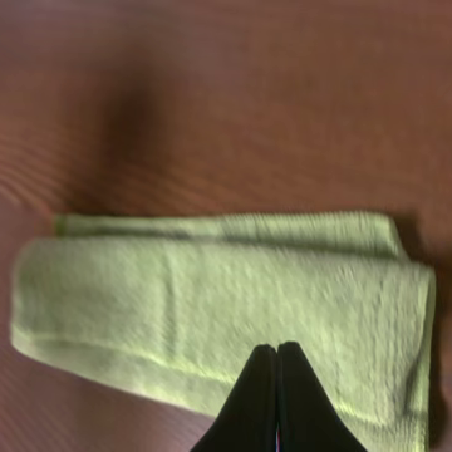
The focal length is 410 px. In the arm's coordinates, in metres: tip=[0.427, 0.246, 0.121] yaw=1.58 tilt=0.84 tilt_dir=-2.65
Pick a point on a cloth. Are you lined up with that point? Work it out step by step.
Cloth: at (151, 296)
Where the gripper would land if lowered vertically: (376, 361)
Offset right in the image ≈ -0.151 m
Offset up in the image ≈ 0.036 m
Image right, in the arm's axes = (cos(yaw), sin(yaw)) = (cos(1.58), sin(1.58)) = (-0.009, 1.000)
Image up, in the arm's axes = (-sin(yaw), cos(yaw)) = (-1.000, -0.009)
Move = offset right × image right + offset up × image up = -0.151 × (-0.009, 1.000) + 0.036 × (-1.000, -0.009) = (-0.035, -0.151) m
Target = tip + move = (0.427, 0.246) + (-0.035, -0.151) = (0.392, 0.095) m
Length of the move = √((-0.035)² + (-0.151)²) = 0.155 m
Lined up (within 0.02 m)? 0.155 ≥ 0.02, so no
